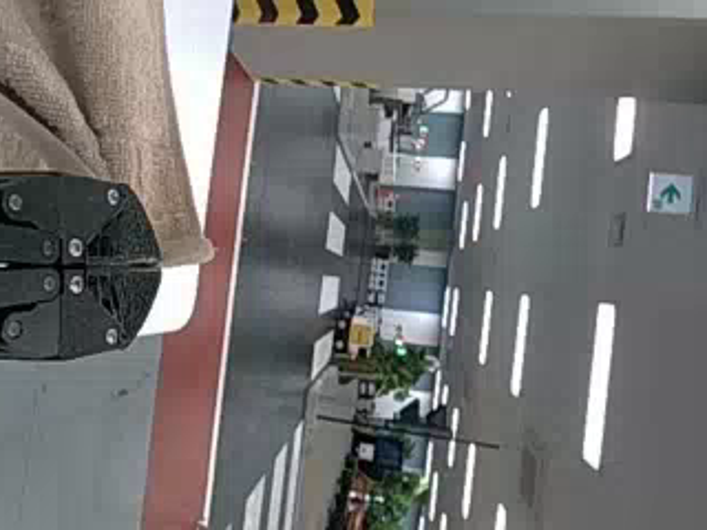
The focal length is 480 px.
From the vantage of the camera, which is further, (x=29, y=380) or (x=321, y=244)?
(x=321, y=244)

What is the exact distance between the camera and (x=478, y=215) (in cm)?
1056.7

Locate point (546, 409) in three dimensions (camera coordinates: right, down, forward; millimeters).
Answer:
(1963, 1479, 5030)

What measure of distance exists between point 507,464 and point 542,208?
10.734 feet

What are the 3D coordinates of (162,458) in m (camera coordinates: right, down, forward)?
(-1.039, 1.050, 2.529)

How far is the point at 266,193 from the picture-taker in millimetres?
3592

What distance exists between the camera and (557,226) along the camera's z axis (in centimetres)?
537.7

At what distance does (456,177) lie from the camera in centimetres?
1401.7

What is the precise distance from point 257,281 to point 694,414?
281.4 centimetres

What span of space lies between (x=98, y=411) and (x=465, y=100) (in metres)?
13.579

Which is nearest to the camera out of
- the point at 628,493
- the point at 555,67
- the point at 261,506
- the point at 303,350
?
the point at 555,67

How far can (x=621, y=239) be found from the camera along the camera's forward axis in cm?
378.7

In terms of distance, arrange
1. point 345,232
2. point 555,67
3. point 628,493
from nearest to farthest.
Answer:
point 555,67 → point 628,493 → point 345,232

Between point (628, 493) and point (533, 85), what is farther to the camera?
point (628, 493)

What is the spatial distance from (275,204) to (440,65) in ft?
6.035

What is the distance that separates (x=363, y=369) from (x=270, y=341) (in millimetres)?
4521

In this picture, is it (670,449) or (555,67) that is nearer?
(555,67)

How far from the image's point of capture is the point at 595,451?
12.477ft

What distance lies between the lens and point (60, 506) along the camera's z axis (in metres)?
1.514

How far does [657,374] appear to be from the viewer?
3103 millimetres

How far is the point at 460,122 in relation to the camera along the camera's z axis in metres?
13.628

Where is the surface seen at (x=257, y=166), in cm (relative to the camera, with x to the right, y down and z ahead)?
(-67.9, -69.1, 332.7)

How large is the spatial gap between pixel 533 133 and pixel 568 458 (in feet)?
14.599
